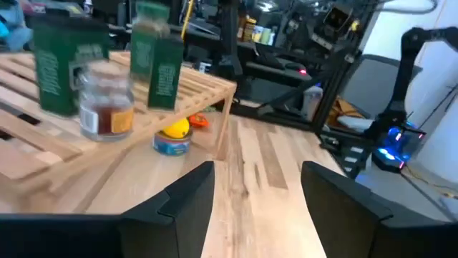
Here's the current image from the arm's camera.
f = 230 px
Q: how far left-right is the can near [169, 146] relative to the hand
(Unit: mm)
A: Left by 139 millimeters
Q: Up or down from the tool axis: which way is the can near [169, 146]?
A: Down
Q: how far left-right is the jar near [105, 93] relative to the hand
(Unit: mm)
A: Left by 110 millimeters
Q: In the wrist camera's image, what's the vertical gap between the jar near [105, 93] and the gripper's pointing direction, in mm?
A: Up by 22 millimeters
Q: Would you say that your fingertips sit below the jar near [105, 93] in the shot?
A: Yes
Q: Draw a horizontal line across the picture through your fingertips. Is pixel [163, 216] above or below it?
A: Below
